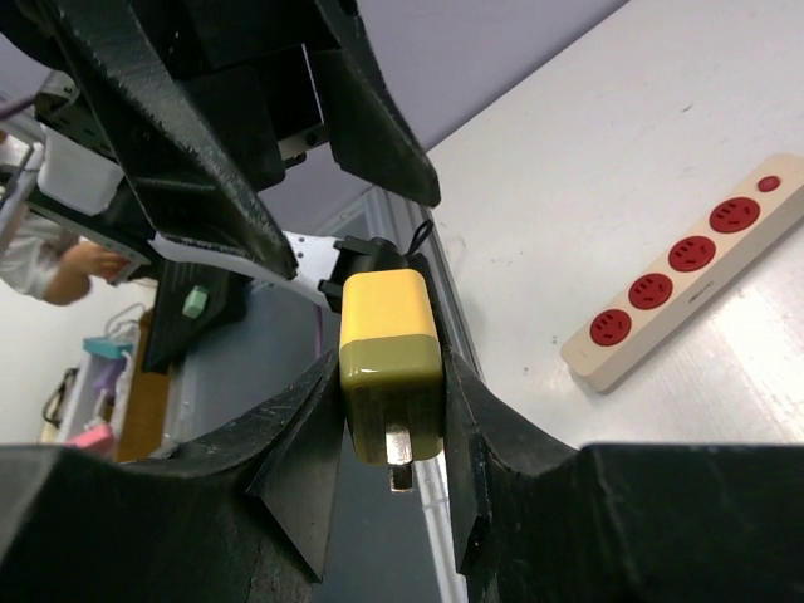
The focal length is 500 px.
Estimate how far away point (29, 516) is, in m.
0.03
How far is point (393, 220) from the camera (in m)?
0.73
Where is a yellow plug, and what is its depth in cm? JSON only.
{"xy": [392, 373], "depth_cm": 12.1}
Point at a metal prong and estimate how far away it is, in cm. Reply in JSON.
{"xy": [397, 436], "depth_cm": 12.8}
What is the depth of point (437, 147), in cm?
75.3
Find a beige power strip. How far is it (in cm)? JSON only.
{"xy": [766, 204], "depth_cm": 39.1}
